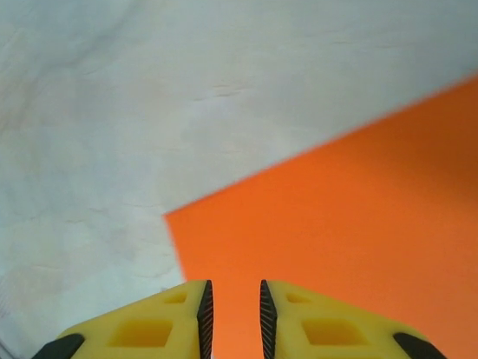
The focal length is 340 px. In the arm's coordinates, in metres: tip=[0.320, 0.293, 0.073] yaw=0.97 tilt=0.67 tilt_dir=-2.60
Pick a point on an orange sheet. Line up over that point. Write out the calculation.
Orange sheet: pixel (388, 219)
Where the gripper would land: (325, 226)
Gap right in the picture ≈ 0.025 m
Gap up in the picture ≈ 0.008 m
Picture right, in the arm's axes = (cos(yaw), sin(yaw)) = (cos(0.97), sin(0.97)) = (0.565, 0.825)
Picture up, in the arm's axes = (-sin(yaw), cos(yaw)) = (-0.825, 0.565)
Move = gap right * picture right + gap up * picture up = 0.025 * (0.565, 0.825) + 0.008 * (-0.825, 0.565) = (0.008, 0.025) m
Target = tip + move = (0.320, 0.293) + (0.008, 0.025) = (0.328, 0.318) m
Length of the move = sqrt(0.008^2 + 0.025^2) = 0.026 m
Lined up already (within 0.02 m)? 0.026 >= 0.02, so no
